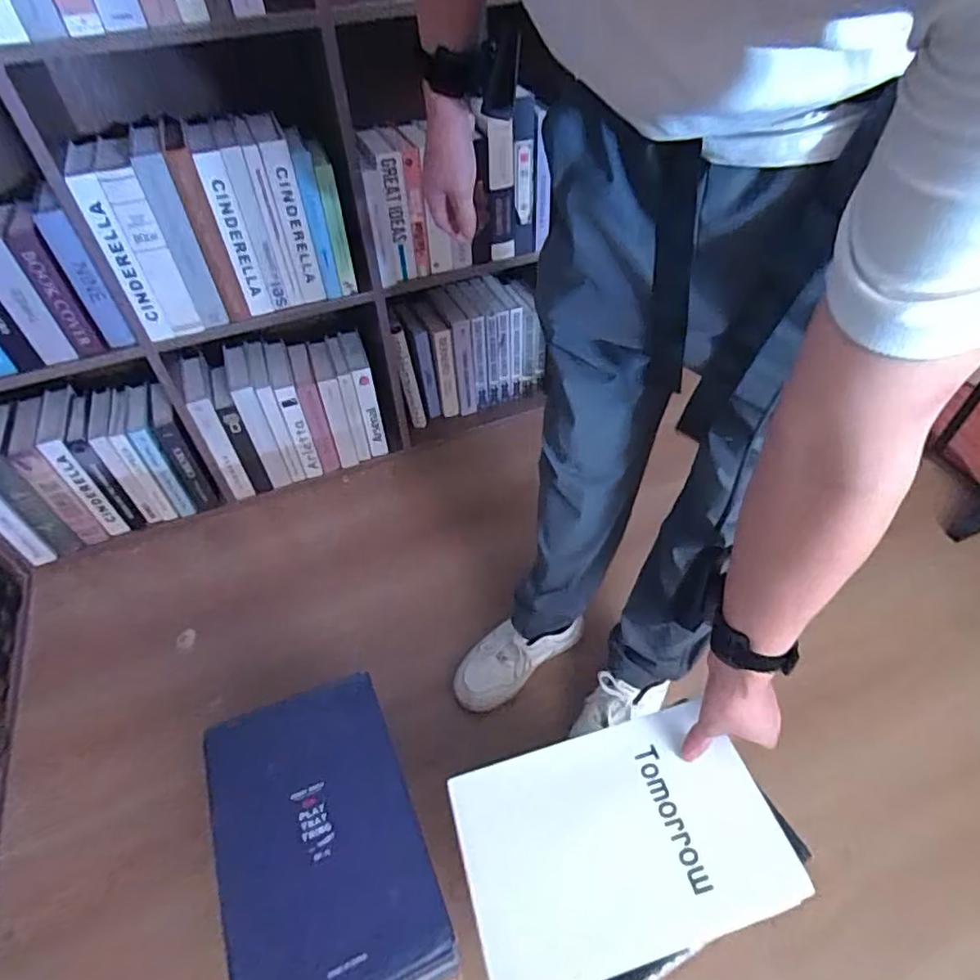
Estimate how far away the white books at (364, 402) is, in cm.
129.5
